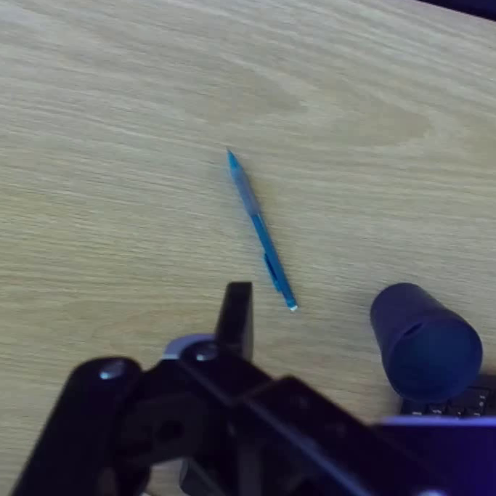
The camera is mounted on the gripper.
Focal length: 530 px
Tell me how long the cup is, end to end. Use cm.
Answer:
9.9 cm
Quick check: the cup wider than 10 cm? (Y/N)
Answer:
N
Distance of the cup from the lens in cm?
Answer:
39.4 cm
